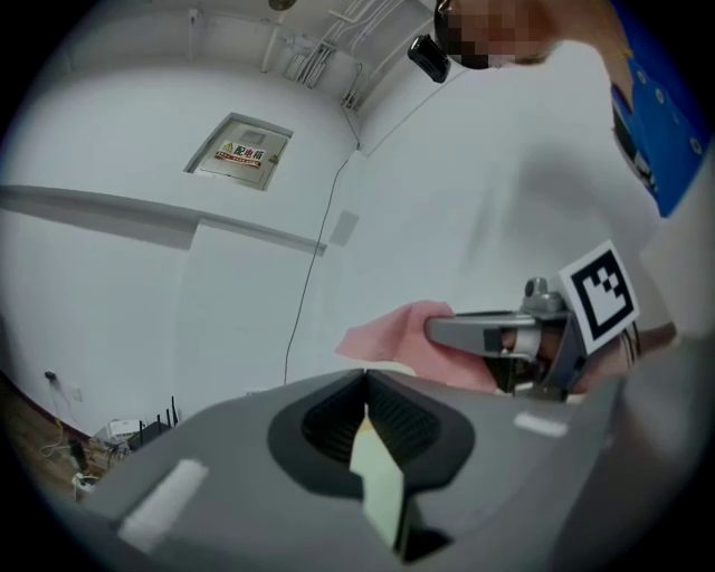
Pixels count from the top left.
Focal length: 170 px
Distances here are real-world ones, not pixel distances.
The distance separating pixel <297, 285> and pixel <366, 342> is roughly 28.0 inches.
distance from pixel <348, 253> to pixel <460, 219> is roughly 23.1 inches
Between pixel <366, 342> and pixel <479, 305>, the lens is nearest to pixel <366, 342>.
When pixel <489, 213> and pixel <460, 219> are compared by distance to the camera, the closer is pixel <489, 213>.
